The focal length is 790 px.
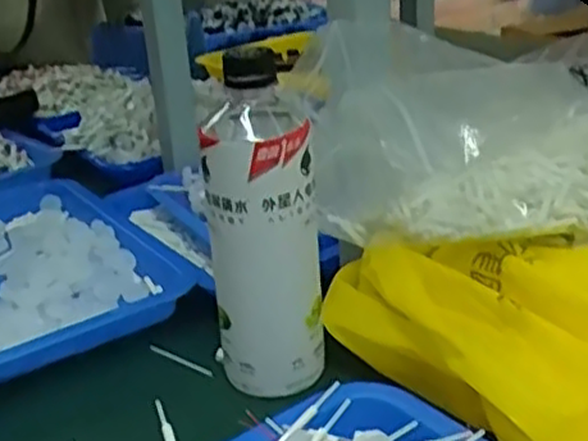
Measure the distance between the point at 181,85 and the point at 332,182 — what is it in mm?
339

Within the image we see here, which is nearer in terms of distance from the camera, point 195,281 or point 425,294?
point 425,294

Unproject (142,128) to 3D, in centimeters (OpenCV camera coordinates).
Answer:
(-17.9, -10.9, 93.4)

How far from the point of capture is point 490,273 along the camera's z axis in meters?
0.468

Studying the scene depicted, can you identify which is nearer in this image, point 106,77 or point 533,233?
point 533,233

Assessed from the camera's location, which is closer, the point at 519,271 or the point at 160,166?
the point at 519,271

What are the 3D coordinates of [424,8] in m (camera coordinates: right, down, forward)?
(0.158, -0.256, 0.965)

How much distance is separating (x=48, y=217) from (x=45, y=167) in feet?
0.451

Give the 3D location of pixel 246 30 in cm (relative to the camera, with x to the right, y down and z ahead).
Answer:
(-9.8, -39.1, 162.9)

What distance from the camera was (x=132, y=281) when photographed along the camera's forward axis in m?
0.659

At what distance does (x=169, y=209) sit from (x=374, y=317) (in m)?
0.324

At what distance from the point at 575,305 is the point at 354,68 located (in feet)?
0.643

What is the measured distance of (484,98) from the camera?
50.4 cm

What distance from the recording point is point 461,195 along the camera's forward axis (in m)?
0.518

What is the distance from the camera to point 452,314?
0.446 m

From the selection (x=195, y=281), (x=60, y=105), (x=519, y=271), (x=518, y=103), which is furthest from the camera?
(x=60, y=105)

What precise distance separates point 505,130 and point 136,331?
30.0cm

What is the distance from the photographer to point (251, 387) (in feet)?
1.683

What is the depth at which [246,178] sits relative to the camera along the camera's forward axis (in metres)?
0.453

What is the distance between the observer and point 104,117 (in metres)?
0.923

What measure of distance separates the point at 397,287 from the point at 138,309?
19.8cm

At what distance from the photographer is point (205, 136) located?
45.6 cm

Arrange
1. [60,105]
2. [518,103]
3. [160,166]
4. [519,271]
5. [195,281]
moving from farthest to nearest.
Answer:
[60,105]
[160,166]
[195,281]
[518,103]
[519,271]
